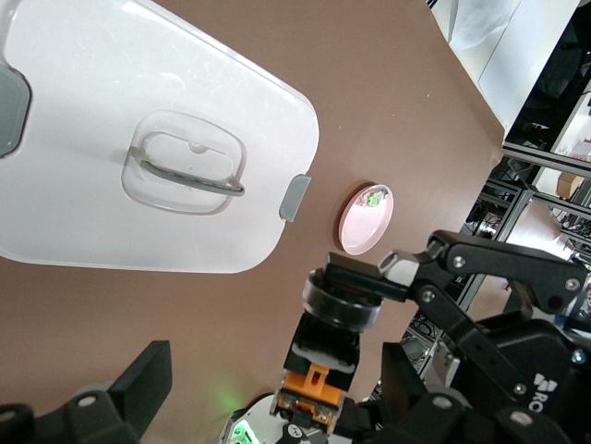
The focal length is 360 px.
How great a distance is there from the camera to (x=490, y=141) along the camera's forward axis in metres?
1.168

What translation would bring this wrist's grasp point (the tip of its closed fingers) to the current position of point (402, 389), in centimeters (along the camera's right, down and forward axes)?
(4.5, -0.8, -4.6)

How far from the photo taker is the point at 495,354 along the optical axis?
0.187 metres

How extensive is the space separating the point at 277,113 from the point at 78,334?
42.6 cm

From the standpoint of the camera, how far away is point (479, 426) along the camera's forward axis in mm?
100

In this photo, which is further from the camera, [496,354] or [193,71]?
[193,71]

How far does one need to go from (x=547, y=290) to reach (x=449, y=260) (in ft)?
0.180

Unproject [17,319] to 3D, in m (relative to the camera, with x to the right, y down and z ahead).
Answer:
(-0.360, 0.120, 0.454)

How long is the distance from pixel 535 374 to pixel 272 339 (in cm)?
69.8

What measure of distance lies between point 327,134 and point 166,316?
0.432 metres

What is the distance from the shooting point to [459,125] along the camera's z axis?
0.982 metres

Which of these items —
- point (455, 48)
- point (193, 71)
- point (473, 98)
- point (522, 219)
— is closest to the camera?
point (193, 71)

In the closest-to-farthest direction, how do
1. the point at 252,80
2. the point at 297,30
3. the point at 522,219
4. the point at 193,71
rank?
the point at 193,71
the point at 252,80
the point at 297,30
the point at 522,219

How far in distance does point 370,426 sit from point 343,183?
554 millimetres

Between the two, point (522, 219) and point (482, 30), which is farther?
point (522, 219)

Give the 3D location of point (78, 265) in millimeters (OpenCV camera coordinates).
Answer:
(-204, 36, 328)

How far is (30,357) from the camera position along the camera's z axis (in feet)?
1.591

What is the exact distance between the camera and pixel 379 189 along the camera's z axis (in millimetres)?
818

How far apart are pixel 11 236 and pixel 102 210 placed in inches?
2.68

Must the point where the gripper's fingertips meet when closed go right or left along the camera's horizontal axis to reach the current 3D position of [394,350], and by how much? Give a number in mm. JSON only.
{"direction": "right", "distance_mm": 48}

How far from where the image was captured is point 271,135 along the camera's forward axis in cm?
40.6

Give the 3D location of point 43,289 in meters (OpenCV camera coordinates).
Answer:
(-0.331, 0.083, 0.461)

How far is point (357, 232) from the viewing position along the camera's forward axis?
86.3 cm

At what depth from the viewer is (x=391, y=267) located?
204 millimetres

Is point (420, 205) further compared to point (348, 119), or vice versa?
point (420, 205)

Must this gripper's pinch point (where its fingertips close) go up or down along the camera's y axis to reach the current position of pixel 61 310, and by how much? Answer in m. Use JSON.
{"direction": "down", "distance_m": 0.053}

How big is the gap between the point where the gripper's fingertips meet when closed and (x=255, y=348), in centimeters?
67.7
